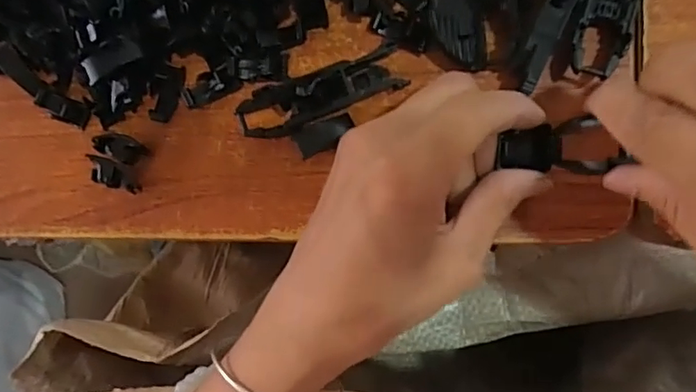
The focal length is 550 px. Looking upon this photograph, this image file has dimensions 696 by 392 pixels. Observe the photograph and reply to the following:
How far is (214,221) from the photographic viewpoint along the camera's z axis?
9.88 inches

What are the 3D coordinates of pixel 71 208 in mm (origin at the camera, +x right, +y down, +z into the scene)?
(-132, 6, 261)

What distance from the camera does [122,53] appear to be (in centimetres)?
23.7

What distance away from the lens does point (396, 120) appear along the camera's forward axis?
0.600 ft

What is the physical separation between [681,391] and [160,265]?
32.8 centimetres

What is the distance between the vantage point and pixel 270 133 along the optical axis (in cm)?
23.1

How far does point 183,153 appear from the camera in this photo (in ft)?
0.83

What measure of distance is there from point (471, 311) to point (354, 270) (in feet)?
0.60

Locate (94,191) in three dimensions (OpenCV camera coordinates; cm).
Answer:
(-11.9, -0.2, 25.7)

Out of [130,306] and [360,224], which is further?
[130,306]

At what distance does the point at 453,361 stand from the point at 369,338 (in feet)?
1.07

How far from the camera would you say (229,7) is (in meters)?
0.23

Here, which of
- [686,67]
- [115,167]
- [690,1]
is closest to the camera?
[686,67]

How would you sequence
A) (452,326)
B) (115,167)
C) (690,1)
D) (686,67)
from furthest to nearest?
(452,326)
(115,167)
(690,1)
(686,67)

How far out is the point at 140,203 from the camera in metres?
0.26

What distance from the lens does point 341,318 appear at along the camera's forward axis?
18.6 cm

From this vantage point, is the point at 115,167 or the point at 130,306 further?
the point at 130,306

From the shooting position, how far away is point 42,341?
270mm

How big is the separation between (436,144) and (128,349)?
18.8 centimetres

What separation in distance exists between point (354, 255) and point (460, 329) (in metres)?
0.19

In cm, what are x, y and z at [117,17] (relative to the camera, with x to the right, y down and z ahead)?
(-9.8, -7.6, 23.3)

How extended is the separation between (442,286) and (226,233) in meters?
0.11

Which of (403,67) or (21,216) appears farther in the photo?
(21,216)
